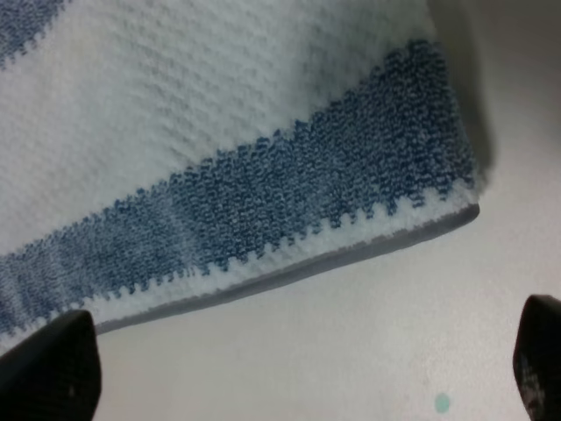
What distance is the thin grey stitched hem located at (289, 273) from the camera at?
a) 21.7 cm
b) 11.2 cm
a
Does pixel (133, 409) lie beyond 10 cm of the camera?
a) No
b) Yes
b
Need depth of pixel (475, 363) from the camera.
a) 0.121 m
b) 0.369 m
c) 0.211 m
c
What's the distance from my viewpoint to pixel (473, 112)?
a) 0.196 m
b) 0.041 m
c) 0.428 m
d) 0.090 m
a
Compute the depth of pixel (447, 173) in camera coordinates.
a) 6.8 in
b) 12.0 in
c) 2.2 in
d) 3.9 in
a
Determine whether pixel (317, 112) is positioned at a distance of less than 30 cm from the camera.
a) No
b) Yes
b
